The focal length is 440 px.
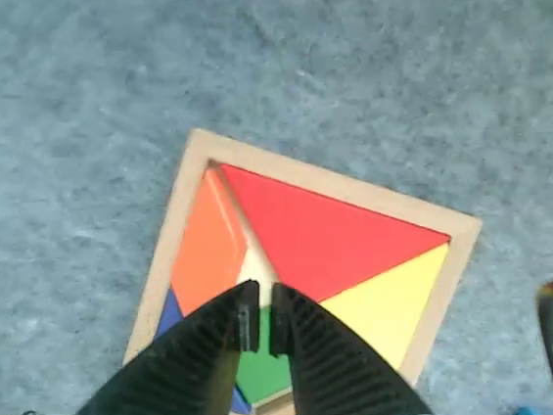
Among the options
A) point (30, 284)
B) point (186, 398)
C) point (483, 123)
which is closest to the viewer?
point (186, 398)

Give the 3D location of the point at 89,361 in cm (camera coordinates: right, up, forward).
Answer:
(-8.4, -6.9, 20.1)

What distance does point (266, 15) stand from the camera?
17.3cm

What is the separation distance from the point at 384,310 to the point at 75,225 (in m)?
0.134

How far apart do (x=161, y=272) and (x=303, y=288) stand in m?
0.060

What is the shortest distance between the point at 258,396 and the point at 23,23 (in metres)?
0.180

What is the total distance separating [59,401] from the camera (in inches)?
8.07

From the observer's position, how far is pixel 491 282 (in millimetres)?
186

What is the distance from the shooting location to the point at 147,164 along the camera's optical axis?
0.184 metres

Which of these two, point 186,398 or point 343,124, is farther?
point 343,124

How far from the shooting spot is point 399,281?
17.8 centimetres

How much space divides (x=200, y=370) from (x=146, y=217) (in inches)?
4.31

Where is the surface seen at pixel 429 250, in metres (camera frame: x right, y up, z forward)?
(0.061, -0.017, 0.175)

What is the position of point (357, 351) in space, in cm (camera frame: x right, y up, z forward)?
(1.8, -3.2, 9.7)

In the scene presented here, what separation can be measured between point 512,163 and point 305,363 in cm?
13.2

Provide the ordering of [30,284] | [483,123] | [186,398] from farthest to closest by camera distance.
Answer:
[30,284] → [483,123] → [186,398]

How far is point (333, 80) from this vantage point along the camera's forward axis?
17.6cm

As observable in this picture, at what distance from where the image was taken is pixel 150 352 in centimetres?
9.3

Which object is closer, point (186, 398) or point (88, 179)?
point (186, 398)

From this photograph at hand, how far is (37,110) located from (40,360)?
11.0 centimetres

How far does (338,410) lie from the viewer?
81mm

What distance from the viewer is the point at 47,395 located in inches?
8.06

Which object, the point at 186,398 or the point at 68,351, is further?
the point at 68,351
